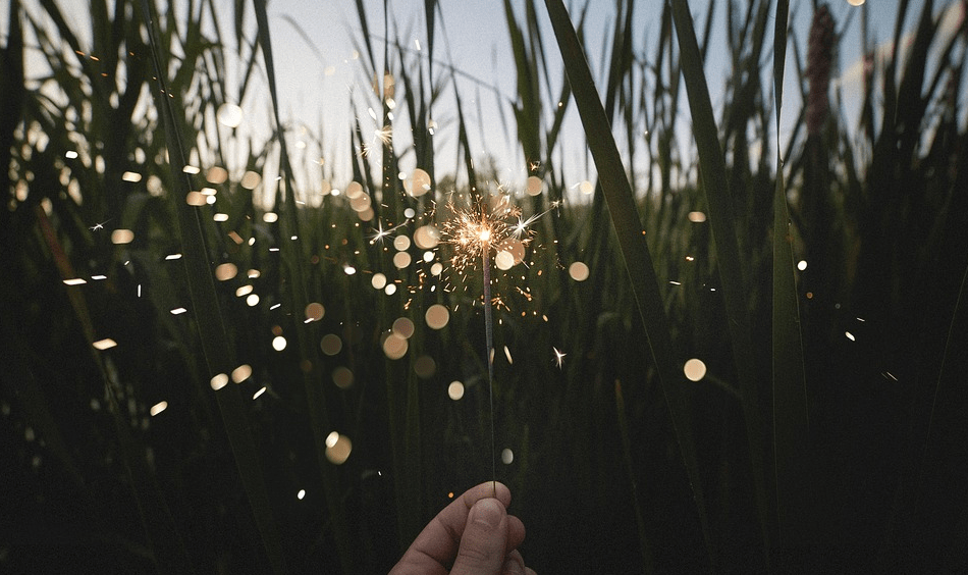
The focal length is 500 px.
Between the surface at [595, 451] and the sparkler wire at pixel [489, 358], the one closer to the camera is the sparkler wire at pixel [489, 358].
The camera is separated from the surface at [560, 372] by 0.29m.
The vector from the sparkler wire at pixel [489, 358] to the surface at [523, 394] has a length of 0.10m.
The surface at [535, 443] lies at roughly 0.28m from the camera.
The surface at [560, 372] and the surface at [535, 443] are 0.04m apart.
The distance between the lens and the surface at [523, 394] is 0.29m.
